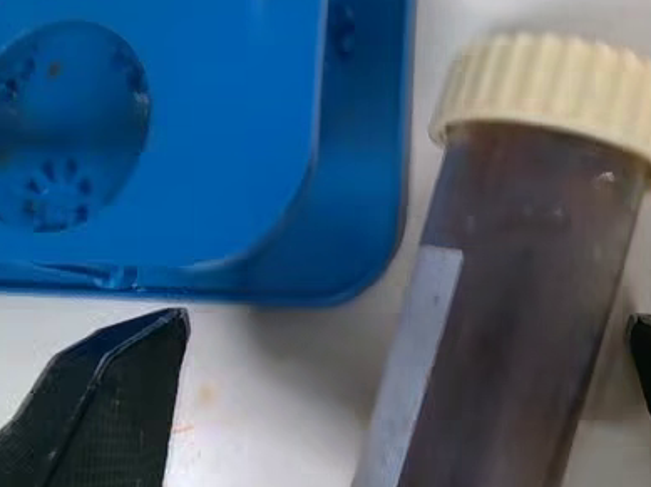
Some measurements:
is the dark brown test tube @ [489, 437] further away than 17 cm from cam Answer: no
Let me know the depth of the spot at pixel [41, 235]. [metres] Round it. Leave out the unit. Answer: 0.09
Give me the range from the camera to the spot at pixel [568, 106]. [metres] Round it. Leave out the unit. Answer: 0.08
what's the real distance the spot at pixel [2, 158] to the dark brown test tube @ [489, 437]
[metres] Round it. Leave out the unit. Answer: 0.09
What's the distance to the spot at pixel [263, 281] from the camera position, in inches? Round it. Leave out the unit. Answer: 5
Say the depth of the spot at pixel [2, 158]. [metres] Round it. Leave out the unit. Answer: 0.11
